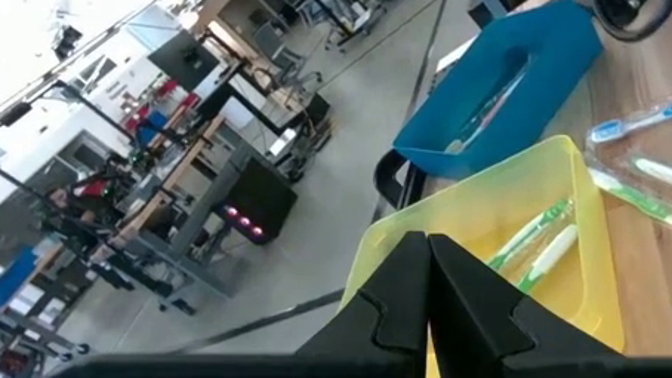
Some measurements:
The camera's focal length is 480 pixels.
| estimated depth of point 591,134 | 45.5 cm |
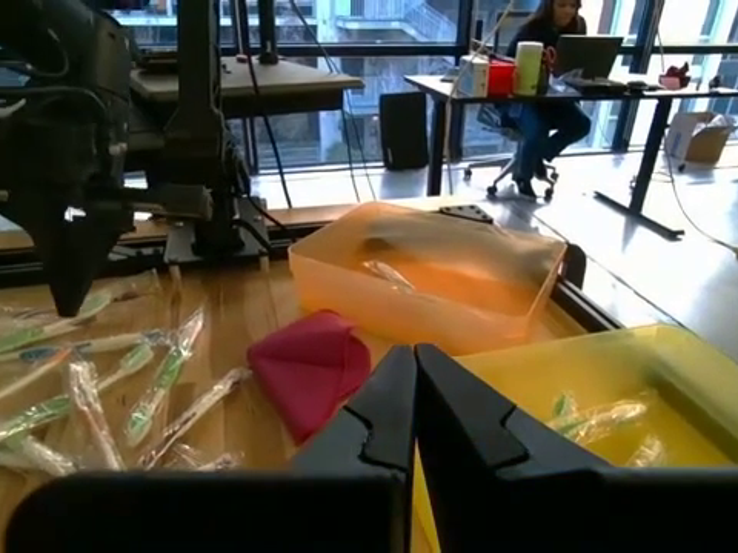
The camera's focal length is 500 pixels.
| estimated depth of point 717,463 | 35.1 cm |
